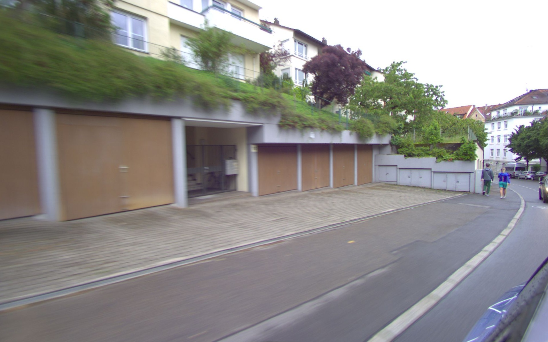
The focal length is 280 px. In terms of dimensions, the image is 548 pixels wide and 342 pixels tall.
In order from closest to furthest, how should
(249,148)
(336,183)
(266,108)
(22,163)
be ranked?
(22,163) → (266,108) → (249,148) → (336,183)

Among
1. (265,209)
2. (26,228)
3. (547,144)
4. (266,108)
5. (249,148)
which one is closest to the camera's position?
(26,228)

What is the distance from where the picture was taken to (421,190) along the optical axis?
16.1 m

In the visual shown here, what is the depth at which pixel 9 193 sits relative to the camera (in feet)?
18.2

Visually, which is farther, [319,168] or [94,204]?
[319,168]

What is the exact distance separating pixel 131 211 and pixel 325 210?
5313mm

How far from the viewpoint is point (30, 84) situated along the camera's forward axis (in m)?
5.41

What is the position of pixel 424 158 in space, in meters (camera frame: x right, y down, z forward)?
(10.00, -0.58, 18.33)

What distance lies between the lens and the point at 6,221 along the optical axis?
546cm

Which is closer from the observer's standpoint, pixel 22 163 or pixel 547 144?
pixel 22 163

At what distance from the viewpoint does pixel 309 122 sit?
12.3 meters

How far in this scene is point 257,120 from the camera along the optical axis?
10311 mm

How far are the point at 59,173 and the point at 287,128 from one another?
772 cm

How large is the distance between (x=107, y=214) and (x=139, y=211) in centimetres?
71

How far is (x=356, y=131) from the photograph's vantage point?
16.1 meters

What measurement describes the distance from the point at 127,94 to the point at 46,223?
3.20 meters

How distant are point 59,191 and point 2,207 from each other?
3.03 ft

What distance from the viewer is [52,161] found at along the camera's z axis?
19.7ft

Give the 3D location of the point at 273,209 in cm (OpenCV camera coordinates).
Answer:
(10, 118, 844)

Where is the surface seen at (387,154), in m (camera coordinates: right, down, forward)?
(8.10, -0.86, 19.53)

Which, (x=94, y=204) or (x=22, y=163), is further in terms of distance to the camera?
(x=94, y=204)

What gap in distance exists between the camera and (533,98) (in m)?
67.6

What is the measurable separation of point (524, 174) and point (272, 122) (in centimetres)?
5955
